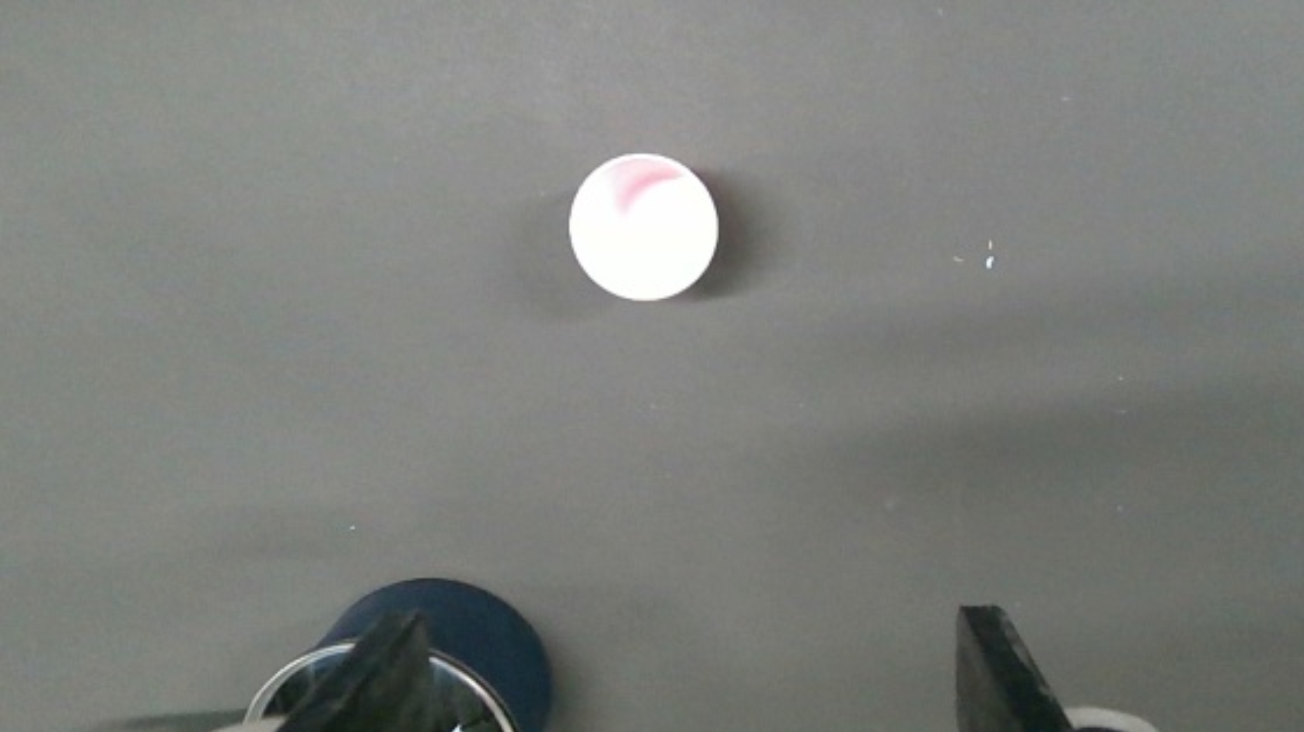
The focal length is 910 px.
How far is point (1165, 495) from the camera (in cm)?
57.2
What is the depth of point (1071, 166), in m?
0.529
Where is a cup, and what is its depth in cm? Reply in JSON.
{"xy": [642, 227], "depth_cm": 53.3}
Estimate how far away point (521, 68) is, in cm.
52.6
